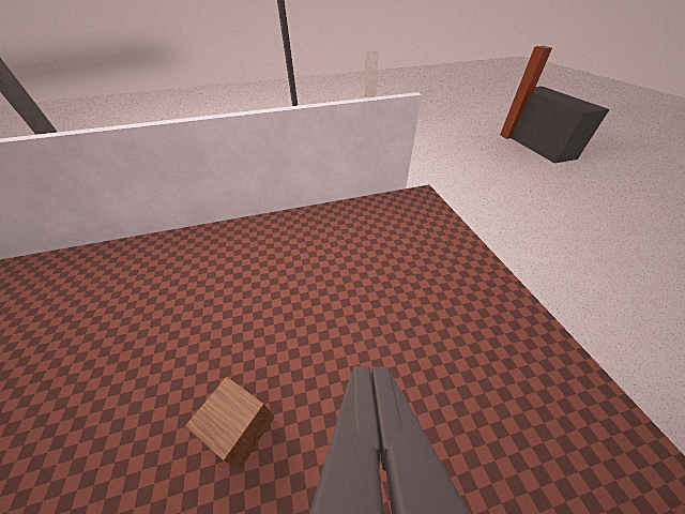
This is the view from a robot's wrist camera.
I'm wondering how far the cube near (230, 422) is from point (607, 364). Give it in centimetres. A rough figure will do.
129 cm
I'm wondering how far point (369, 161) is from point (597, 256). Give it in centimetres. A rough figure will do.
137 cm
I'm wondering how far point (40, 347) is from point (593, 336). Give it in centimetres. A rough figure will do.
154 cm
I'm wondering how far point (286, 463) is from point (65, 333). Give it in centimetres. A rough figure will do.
36 cm
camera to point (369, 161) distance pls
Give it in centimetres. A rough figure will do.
68 cm
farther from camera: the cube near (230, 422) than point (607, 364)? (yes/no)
no
